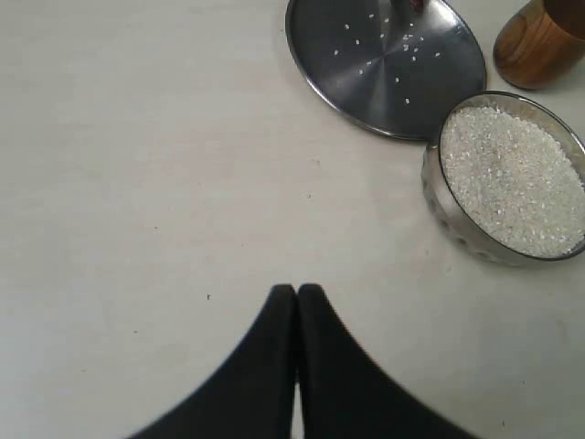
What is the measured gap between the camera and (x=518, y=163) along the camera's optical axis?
36.0cm

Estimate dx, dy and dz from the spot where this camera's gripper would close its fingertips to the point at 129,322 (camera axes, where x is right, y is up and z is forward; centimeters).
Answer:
(-10.4, -4.6, 16.7)

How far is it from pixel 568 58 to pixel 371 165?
0.209 metres

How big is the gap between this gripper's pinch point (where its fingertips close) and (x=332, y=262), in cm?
22.0

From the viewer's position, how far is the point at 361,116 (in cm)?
38.9

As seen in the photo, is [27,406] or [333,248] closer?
[27,406]

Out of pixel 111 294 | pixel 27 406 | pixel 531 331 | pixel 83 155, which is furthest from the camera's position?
pixel 531 331

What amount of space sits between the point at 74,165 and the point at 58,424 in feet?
0.541

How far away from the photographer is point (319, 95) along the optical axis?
39.8 centimetres

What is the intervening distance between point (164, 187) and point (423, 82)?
0.264 meters

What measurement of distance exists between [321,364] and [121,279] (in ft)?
0.811

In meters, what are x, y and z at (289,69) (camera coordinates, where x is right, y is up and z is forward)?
(-0.001, 0.116, 0.403)

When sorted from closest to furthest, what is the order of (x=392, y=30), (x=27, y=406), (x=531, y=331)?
(x=27, y=406) → (x=531, y=331) → (x=392, y=30)

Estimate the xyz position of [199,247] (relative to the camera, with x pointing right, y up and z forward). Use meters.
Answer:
(-0.064, -0.034, 0.317)

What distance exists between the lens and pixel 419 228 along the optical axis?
1.211 feet

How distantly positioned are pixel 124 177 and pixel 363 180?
18.6 cm

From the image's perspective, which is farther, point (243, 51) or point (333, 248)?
point (243, 51)

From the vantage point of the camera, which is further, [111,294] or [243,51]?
[243,51]

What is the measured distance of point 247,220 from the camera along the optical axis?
1.097 ft

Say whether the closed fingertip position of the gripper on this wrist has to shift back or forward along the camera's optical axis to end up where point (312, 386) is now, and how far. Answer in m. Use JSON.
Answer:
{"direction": "back", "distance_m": 0.047}

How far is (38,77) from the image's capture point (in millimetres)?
339

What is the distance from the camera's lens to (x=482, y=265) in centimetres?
36.9

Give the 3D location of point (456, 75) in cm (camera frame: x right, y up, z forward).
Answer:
(16.2, 12.1, 44.2)

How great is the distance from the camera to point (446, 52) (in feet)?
1.488

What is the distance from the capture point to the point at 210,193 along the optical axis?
1.101ft

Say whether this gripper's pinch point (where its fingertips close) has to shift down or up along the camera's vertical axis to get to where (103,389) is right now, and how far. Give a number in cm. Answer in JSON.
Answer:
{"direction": "down", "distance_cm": 8.0}

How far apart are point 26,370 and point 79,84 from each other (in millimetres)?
204
